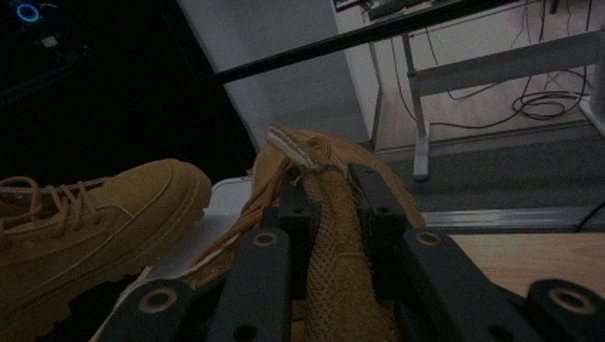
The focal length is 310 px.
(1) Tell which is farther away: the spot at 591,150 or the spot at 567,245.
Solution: the spot at 591,150
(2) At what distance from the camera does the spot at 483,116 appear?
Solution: approximately 1.71 m
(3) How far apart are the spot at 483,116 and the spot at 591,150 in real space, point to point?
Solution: approximately 0.52 m
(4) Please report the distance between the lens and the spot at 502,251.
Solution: approximately 0.41 m
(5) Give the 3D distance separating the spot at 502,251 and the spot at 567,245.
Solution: approximately 0.07 m
